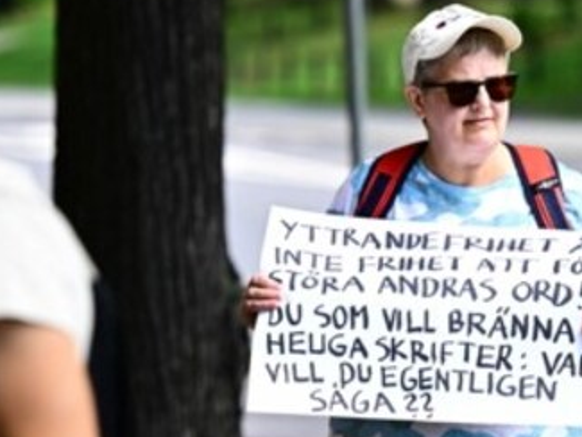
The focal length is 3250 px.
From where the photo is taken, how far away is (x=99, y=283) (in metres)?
3.83

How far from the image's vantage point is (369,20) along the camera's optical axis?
232 feet

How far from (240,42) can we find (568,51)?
13934 millimetres

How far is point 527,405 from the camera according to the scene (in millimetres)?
5600

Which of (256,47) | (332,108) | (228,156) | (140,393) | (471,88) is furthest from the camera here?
(256,47)

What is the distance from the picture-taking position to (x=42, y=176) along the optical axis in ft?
114

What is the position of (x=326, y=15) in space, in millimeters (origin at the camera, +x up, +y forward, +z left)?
(4689, 75076, -826)

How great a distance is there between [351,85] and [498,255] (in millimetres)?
8081

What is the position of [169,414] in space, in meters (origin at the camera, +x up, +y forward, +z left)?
(-0.56, 9.26, 0.35)

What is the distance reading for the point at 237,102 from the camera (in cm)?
5816

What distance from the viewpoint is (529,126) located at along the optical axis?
159 ft

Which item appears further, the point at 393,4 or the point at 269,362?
the point at 393,4

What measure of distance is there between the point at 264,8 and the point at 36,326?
75643mm

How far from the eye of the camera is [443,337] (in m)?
5.78

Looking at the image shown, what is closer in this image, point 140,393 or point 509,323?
point 509,323

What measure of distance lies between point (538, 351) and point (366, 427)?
336 mm

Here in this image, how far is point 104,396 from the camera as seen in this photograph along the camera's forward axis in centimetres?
383

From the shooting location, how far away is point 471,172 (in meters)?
5.66

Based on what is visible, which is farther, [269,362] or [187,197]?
[187,197]

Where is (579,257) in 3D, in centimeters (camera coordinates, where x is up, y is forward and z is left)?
(-7, 560, -50)

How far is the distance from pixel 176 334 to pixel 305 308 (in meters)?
3.47

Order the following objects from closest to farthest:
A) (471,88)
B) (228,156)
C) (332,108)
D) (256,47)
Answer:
(471,88) < (228,156) < (332,108) < (256,47)

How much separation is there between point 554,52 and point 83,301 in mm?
56237
